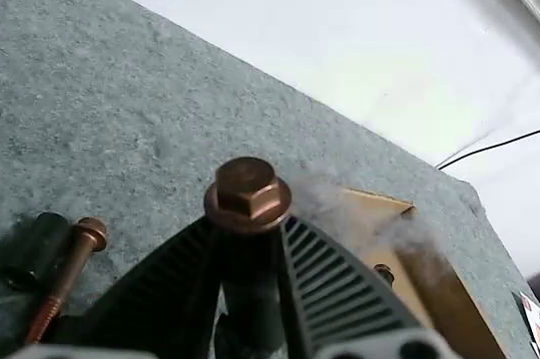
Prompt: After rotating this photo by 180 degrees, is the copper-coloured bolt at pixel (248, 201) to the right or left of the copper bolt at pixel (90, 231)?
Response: left

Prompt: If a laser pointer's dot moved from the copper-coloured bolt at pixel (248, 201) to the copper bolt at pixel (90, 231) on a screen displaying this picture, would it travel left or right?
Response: left

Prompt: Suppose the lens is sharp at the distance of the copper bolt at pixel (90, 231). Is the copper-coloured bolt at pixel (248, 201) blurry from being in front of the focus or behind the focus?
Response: in front of the focus

